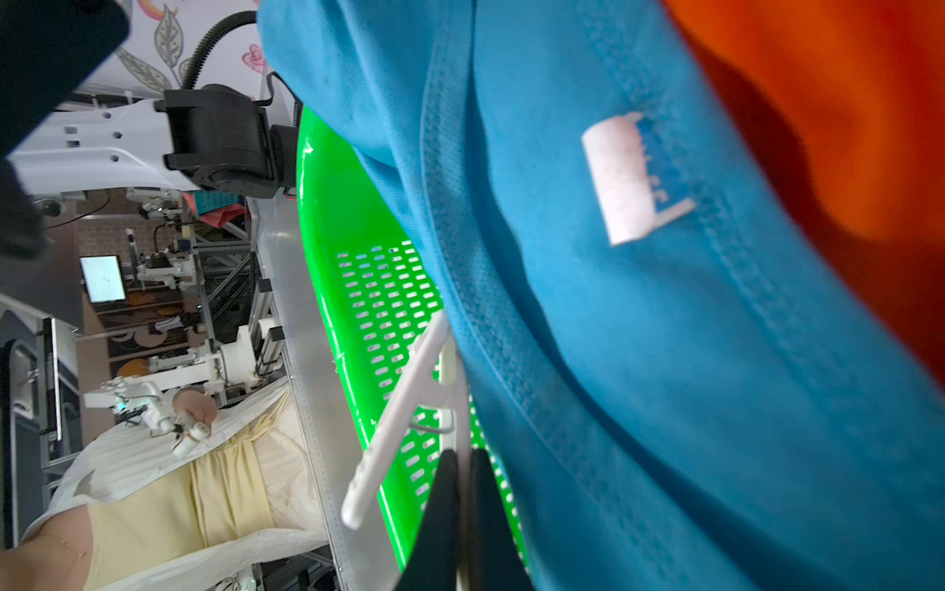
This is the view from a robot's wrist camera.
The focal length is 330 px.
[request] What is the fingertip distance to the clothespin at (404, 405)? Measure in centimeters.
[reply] 2.8 cm in a straight line.
